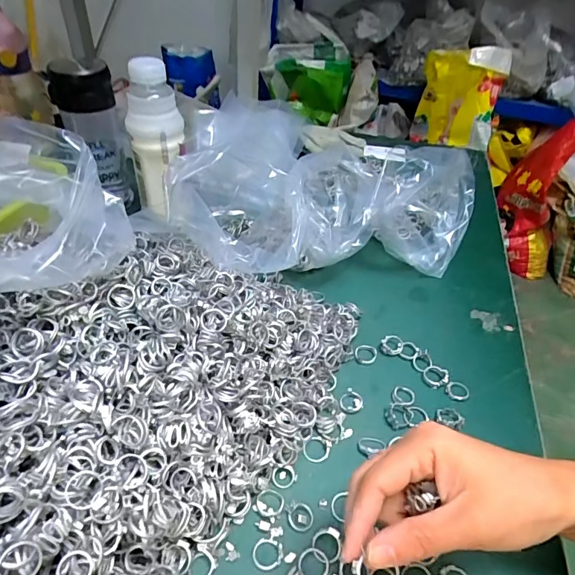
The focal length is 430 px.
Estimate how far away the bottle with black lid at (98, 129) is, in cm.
56.5
